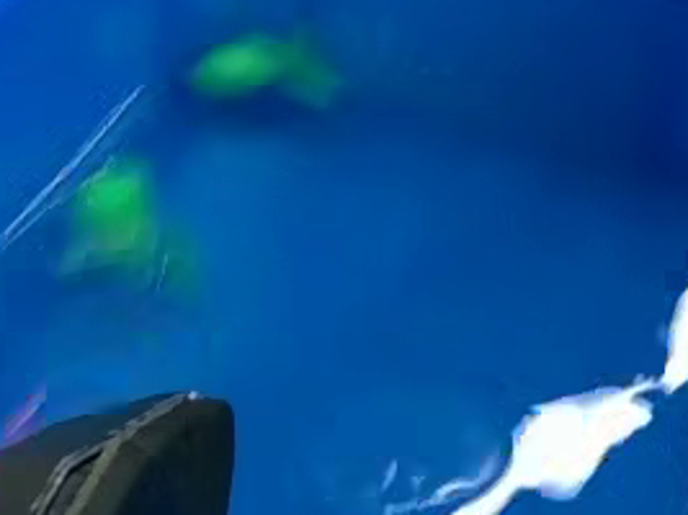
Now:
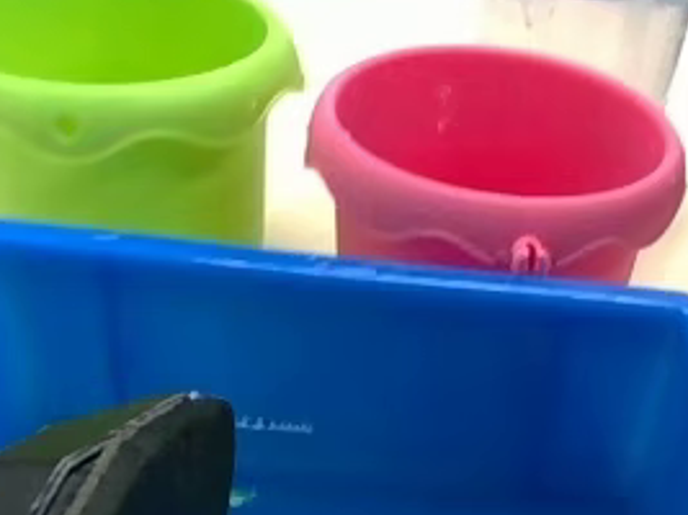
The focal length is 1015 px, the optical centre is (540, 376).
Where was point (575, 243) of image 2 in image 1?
out of view
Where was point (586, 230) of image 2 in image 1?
out of view
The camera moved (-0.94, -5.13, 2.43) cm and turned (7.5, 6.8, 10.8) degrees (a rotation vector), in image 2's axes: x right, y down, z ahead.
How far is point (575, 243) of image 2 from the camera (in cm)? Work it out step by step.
Same point in image 1: out of view, so can't triangulate
Depth: about 25.5 cm
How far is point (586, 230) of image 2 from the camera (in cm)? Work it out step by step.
Same point in image 1: out of view, so can't triangulate
Depth: about 25.5 cm
